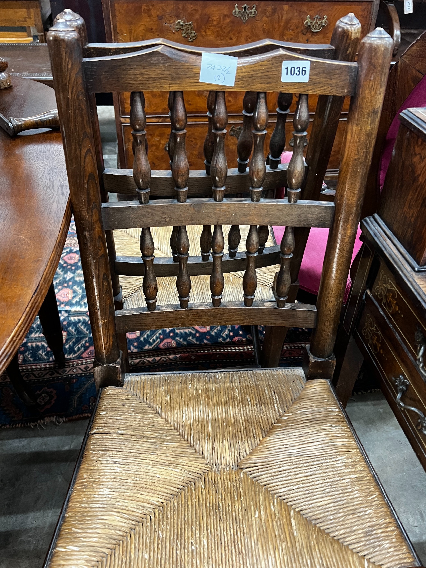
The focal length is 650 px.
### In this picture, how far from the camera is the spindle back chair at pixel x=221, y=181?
I'd estimate 0.965 meters.

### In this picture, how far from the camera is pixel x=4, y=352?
I'd estimate 0.835 meters.

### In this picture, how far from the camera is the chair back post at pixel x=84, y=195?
I'd estimate 0.937 meters.

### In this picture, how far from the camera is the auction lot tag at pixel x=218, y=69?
I'd estimate 0.868 meters.

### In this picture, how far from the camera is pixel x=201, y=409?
I'd estimate 1.089 meters.

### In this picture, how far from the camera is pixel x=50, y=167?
I'd estimate 1.260 meters.

